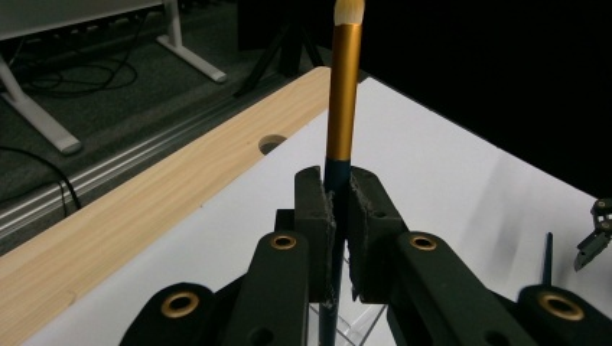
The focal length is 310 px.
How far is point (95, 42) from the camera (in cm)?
163.9
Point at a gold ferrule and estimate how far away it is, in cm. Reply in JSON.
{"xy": [347, 32], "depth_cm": 8.6}
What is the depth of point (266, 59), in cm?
151.4
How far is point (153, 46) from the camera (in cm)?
170.6
